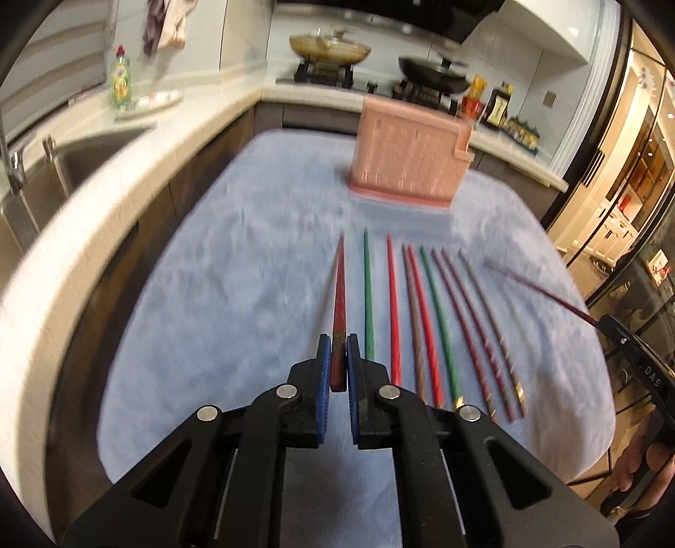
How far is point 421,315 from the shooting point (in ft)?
0.87

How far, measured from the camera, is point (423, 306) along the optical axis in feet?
0.88

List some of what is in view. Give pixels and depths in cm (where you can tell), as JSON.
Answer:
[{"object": "sink", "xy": [63, 169]}, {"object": "pink holder", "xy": [408, 157], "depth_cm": 34.1}, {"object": "dark red chopstick", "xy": [338, 295]}, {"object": "blue cloth", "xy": [236, 274], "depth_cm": 25.8}]

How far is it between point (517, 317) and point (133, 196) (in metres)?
0.51

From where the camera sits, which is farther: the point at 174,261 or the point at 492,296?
the point at 492,296

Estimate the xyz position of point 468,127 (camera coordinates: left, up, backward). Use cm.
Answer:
(-21.4, 24.2, -34.0)

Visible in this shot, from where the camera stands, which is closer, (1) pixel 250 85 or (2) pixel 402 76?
(1) pixel 250 85

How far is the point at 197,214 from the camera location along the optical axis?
1.008ft

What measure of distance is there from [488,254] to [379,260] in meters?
0.19

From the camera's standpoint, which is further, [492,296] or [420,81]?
[420,81]

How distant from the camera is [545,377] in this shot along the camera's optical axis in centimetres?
22.7

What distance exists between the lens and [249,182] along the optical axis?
373 mm

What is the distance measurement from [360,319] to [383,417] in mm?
184

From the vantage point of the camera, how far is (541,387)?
0.715 feet

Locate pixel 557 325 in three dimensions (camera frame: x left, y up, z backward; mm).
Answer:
(-332, -78, -284)

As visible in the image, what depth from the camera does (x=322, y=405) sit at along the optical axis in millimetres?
70

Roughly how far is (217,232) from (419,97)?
1.02 meters

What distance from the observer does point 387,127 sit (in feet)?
1.01
